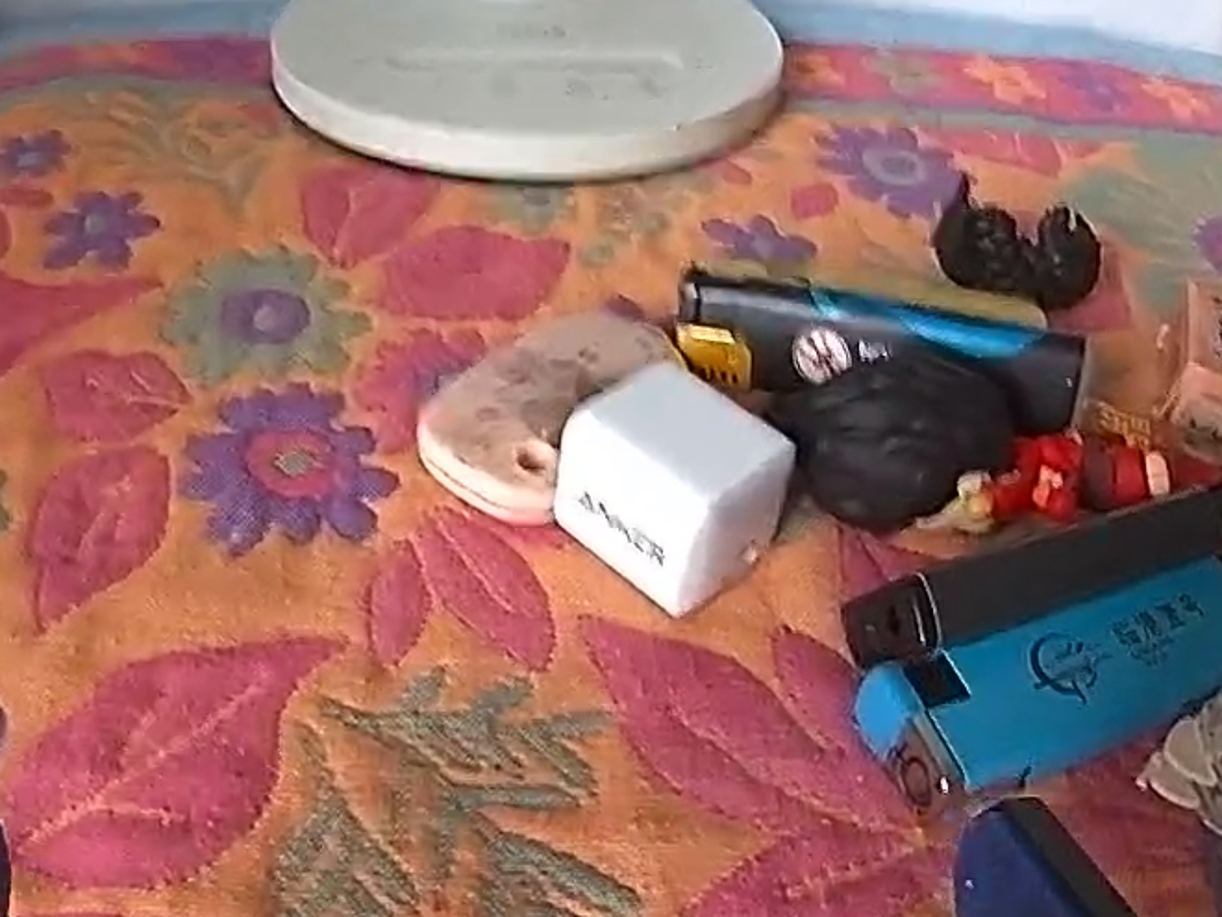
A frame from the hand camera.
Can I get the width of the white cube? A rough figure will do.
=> 38mm
